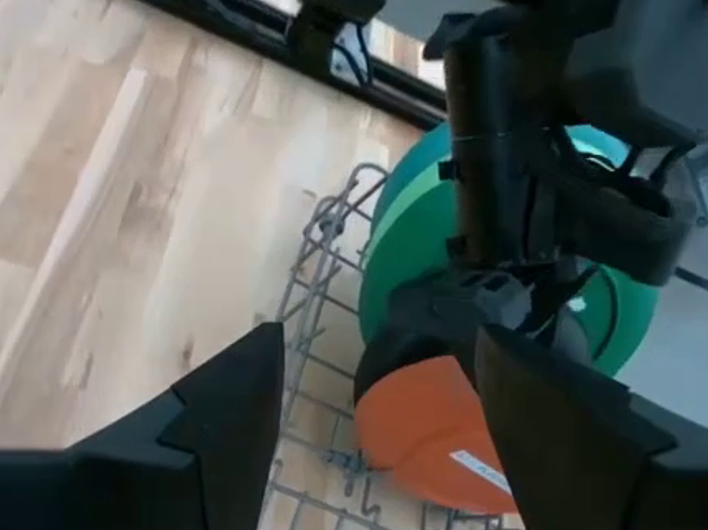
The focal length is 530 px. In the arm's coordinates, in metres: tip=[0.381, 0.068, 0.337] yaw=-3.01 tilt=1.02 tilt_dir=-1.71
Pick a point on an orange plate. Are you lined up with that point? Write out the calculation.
Orange plate: at (420, 418)
Going straight down, the gripper lands at: (146, 525)
Offset right in the image: about 0.147 m
Offset up in the image: about 0.058 m
Image right, in the arm's axes = (cos(yaw), sin(yaw)) = (cos(-3.01), sin(-3.01)) = (-0.991, -0.131)
Image up, in the arm's axes = (-sin(yaw), cos(yaw)) = (0.131, -0.991)
Move = offset right * image right + offset up * image up = 0.147 * (-0.991, -0.131) + 0.058 * (0.131, -0.991) = (-0.138, -0.077) m
Goal = tip + move = (0.381, 0.068) + (-0.138, -0.077) = (0.243, -0.009) m
Distance to move = sqrt((-0.138)^2 + (-0.077)^2) = 0.158 m
Lined up (within 0.02 m)? 0.158 >= 0.02, so no
